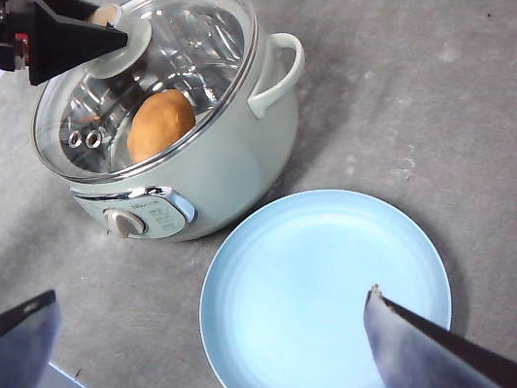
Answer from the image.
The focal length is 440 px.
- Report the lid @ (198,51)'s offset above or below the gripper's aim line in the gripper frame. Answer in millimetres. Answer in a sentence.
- For the arm to point straight at the lid @ (198,51), its up/down shift in the gripper frame is 69 millimetres up.
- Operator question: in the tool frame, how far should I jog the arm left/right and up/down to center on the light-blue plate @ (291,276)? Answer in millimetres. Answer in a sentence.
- In the gripper's own frame, pointing the fingers straight at the light-blue plate @ (291,276) calls for a shift of 69 millimetres right and 118 millimetres down.
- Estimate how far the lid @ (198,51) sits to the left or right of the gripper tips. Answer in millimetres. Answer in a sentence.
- The horizontal offset in the image from the tool tip to the lid @ (198,51) is 15 millimetres left.
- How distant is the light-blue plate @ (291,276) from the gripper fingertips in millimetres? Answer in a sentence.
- Measured from the fingertips, the light-blue plate @ (291,276) is 266 millimetres away.
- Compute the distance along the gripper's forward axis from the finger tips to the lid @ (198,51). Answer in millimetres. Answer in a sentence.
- In the pointing direction, the distance still to close between the jaws and the lid @ (198,51) is 379 millimetres.
